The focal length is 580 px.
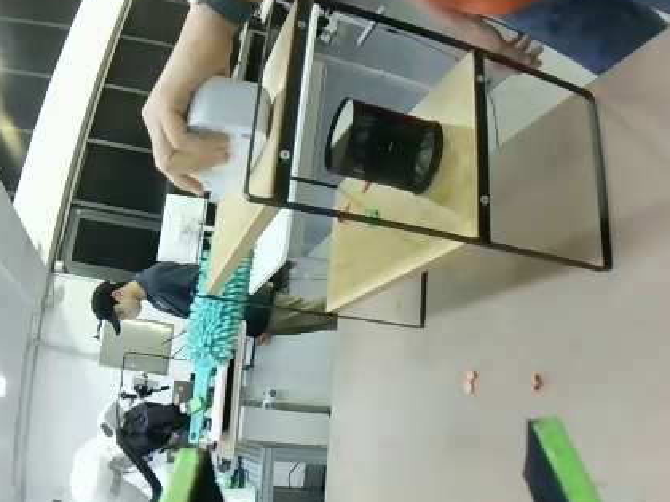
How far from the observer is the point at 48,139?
205.34 inches

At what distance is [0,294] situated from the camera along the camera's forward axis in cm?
394.5

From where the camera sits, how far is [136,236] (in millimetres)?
5687

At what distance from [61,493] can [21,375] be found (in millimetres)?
1217

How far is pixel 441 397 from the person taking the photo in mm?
793

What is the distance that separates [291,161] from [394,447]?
0.618 metres

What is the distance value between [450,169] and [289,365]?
10.109 ft

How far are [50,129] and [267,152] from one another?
223.61 inches

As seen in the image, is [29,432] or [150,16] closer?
[29,432]

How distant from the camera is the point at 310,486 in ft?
8.939

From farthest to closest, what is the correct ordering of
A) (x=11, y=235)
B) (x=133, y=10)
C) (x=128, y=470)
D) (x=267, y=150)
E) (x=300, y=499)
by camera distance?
(x=133, y=10)
(x=11, y=235)
(x=300, y=499)
(x=128, y=470)
(x=267, y=150)

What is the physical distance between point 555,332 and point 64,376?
213.43 inches

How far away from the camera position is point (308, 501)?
8.129 feet

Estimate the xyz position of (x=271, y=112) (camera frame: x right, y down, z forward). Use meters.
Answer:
(-0.052, -0.114, 0.460)

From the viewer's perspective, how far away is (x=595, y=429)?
0.498 m

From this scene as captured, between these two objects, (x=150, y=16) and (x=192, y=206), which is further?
(x=150, y=16)

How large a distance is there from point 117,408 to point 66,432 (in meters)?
4.718

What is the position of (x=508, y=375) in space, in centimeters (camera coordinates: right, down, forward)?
(20.7, 14.8, 65.3)

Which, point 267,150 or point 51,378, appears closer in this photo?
point 267,150

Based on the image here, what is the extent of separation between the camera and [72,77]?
17.599 ft

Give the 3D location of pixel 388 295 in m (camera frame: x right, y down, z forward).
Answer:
(0.096, 0.080, 1.024)

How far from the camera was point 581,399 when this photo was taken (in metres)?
0.526

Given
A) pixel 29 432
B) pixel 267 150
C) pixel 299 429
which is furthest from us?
pixel 29 432
